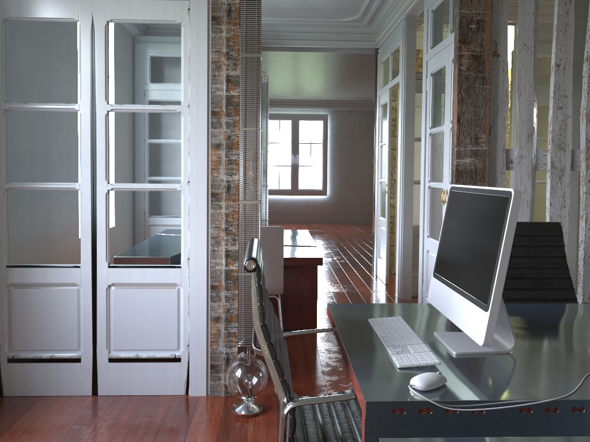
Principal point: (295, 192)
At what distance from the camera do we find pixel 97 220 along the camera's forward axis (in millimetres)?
2796

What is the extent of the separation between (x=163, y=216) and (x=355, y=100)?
394 inches

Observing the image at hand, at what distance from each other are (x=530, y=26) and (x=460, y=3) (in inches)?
16.6

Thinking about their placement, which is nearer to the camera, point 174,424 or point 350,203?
point 174,424

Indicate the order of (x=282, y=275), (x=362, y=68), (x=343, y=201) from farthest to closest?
(x=343, y=201)
(x=362, y=68)
(x=282, y=275)

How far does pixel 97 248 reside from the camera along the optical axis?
2803 millimetres

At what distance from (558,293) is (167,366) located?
6.77 feet

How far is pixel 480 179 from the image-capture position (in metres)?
2.75

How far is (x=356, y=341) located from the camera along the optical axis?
157 centimetres

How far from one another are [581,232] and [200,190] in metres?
2.13

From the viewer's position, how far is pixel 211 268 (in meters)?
2.81

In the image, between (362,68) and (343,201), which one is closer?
(362,68)

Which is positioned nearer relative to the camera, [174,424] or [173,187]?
[174,424]

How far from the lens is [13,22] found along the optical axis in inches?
108

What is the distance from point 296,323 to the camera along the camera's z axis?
159 inches

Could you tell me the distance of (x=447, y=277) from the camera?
1644mm

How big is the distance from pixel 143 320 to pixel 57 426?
641 mm

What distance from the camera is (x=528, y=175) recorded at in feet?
9.21

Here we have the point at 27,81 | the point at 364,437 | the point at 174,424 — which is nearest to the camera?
the point at 364,437

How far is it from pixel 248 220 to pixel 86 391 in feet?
4.30

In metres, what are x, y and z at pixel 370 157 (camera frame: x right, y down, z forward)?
(1.85, -0.86, 12.55)

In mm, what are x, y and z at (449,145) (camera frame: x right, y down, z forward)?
(1107, -338, 3651)

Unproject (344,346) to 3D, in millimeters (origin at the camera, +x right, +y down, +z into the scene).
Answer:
(149, 462, 1526)
